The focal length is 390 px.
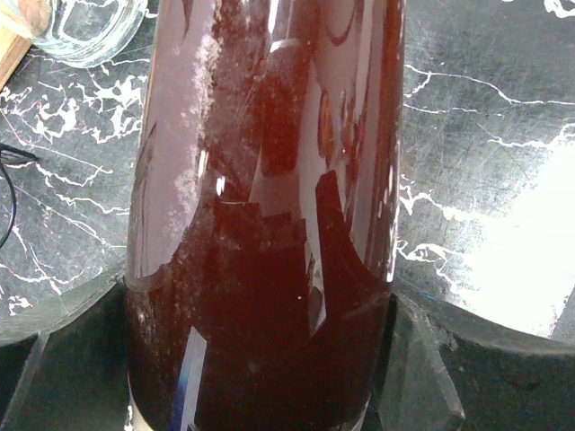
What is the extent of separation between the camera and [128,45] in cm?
26.8

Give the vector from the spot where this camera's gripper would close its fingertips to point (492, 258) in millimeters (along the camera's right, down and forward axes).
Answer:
(106, 0, 32)

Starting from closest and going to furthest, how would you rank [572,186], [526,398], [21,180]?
[526,398]
[572,186]
[21,180]

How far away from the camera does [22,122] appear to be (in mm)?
290

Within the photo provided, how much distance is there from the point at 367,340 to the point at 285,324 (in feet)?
0.081

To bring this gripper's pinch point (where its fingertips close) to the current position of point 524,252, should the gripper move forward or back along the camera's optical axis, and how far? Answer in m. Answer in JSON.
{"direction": "forward", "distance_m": 0.029}

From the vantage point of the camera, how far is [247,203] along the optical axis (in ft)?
0.229

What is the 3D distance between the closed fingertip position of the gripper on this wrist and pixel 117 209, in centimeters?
14.2

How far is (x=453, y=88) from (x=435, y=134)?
0.081 feet

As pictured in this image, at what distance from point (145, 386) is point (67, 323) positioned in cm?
2.3

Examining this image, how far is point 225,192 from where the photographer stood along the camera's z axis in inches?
2.77

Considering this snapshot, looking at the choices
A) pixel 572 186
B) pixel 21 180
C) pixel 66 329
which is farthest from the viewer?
pixel 21 180

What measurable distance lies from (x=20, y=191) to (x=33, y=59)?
0.110 meters

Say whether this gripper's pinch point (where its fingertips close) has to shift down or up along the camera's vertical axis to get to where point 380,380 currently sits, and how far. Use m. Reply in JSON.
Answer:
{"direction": "down", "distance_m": 0.032}

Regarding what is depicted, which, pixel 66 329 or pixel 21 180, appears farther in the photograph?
pixel 21 180

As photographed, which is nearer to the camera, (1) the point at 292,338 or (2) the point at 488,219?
(1) the point at 292,338

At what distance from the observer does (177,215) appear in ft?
0.246

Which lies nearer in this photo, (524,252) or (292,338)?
(292,338)

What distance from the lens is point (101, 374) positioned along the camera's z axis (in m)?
0.098

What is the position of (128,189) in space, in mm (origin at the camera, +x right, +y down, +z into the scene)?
(-104, -17, 248)

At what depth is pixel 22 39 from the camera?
0.292 metres

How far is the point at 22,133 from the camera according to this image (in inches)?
11.35

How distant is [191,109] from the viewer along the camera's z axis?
7.1 cm

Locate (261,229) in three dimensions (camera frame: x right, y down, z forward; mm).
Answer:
(-5, 3, 71)

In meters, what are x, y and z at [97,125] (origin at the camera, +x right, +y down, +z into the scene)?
(-0.134, -0.064, 0.265)

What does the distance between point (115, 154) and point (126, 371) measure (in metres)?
0.178

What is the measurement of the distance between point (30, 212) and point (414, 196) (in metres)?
0.264
